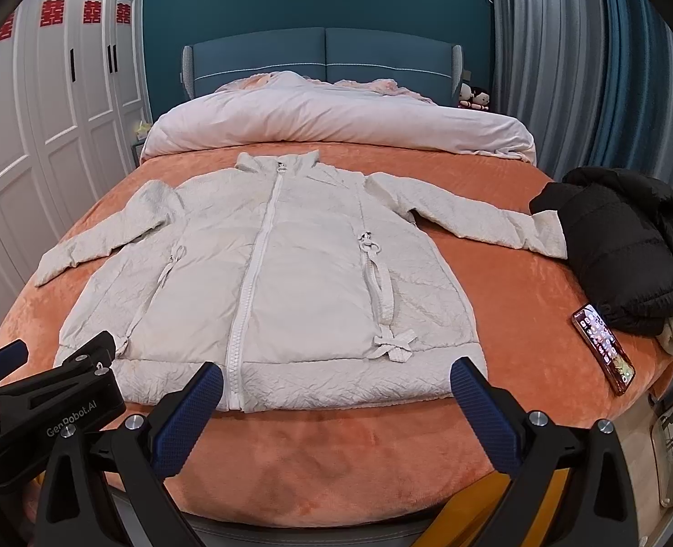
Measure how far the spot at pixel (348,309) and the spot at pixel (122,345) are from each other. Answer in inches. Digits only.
10.4
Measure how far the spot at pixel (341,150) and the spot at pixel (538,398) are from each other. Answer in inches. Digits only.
34.6
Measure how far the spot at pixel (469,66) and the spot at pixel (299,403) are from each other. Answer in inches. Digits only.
102.5
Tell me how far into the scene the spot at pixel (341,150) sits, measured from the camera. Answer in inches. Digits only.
34.7
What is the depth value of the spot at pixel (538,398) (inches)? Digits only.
10.0
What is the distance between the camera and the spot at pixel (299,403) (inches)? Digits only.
9.0
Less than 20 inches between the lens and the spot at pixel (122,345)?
Yes.
